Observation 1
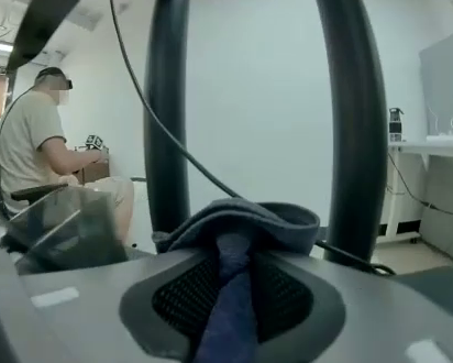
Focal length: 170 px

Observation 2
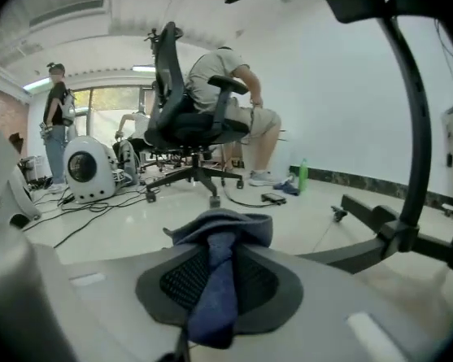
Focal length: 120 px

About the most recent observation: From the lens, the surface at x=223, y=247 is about 10 centimeters away.
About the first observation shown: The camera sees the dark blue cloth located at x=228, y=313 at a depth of 10 centimeters.
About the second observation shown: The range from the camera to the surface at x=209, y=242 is 10 centimeters.
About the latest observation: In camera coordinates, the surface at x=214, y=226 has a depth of 10 centimeters.
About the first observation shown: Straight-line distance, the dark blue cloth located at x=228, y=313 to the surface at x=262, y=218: 7 centimeters.
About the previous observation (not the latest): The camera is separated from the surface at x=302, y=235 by 10 centimeters.
